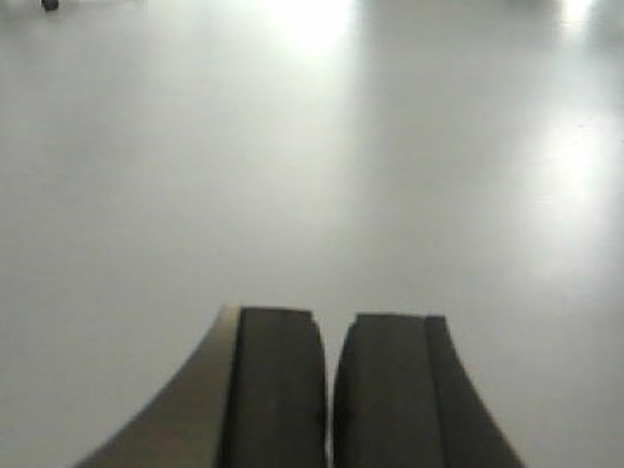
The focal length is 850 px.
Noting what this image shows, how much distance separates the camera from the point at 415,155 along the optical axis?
2169 millimetres

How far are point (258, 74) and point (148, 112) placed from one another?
401 millimetres

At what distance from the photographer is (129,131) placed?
7.565 feet

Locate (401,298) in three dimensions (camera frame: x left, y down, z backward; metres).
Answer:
(-0.175, 0.126, -1.679)

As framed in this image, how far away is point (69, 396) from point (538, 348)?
829 mm

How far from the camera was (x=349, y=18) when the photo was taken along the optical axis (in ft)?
9.958

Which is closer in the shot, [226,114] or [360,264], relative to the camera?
[360,264]

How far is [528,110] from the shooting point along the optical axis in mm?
2375

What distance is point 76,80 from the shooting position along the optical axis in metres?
2.600

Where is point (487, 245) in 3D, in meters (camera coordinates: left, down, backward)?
(-0.375, 0.023, -1.825)

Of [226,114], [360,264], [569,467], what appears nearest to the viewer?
[569,467]

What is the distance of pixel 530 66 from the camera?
264.0 cm

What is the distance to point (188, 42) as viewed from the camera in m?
2.862

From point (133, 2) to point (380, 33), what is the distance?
3.254ft

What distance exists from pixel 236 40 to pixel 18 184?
3.520 ft

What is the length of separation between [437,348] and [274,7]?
315.5 centimetres

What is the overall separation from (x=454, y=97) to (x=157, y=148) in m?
0.877

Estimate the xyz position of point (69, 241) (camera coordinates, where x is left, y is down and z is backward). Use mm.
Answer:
(528, 16, -1857)

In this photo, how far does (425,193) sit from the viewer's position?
201.0cm

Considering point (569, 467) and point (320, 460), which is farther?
point (569, 467)

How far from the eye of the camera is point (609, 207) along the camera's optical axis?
1945mm

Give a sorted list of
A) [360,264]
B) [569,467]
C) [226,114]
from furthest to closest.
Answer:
[226,114]
[360,264]
[569,467]
